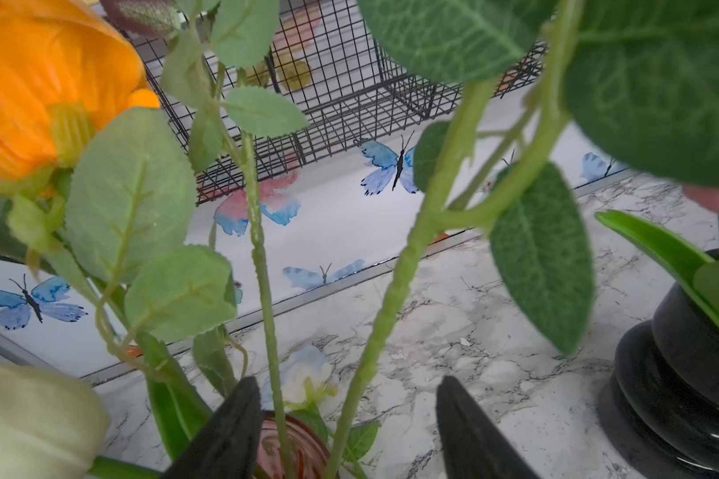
What's the sideways correction so the jaws line up with the black vase? In m, please. Answer: right by 0.235 m
Figure out whether the white rose at (5, 421) lies left or right of the hand. Answer: left
how should the end effector move to reach the orange fabric rose at (17, 51), relative to itself
In m, please. Answer: left by 0.096 m; up by 0.090 m; forward by 0.037 m
I'm the arm. In my wrist camera, how far is the black vase above or below where I'm pointing? In m, please. Answer: down by 0.108 m
